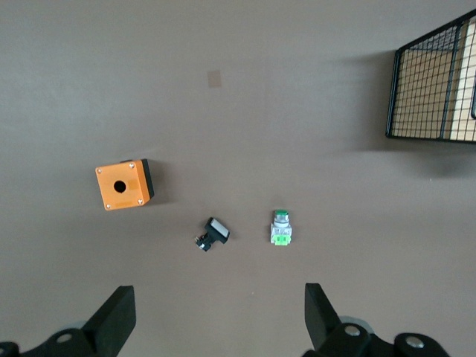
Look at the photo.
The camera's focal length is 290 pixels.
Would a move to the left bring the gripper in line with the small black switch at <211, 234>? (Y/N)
Y
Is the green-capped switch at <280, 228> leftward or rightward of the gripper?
right
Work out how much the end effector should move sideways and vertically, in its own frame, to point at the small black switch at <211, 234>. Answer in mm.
left: 44 millimeters and down: 70 millimeters
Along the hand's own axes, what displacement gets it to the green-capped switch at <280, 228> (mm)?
right: 87 millimeters, down: 61 millimeters and forward: 382 millimeters
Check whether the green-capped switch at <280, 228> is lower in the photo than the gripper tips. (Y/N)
N
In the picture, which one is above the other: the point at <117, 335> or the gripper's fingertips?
the gripper's fingertips
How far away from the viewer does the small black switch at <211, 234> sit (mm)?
roughly 542 millimeters
